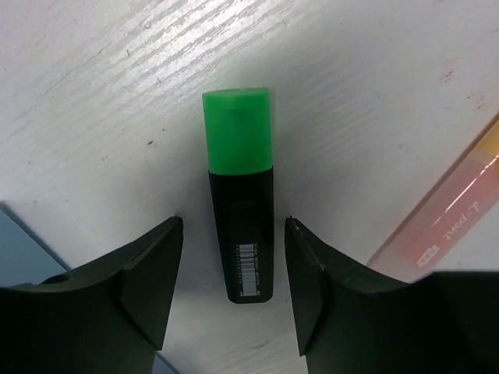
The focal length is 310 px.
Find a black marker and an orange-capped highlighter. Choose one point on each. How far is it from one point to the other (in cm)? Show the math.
Black marker: pixel (236, 113), depth ≈ 11.6 cm
Orange-capped highlighter: pixel (466, 194), depth ≈ 13.2 cm
Gap across the image ≈ 10.4 cm
Depth gap = 13.2 - 11.6 = 1.6 cm
Distance = √(gap across the image² + depth gap²) = √(10.4² + 1.6²) = 10.5 cm
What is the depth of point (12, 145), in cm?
13.5
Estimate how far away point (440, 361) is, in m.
0.04
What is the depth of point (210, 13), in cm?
11.6
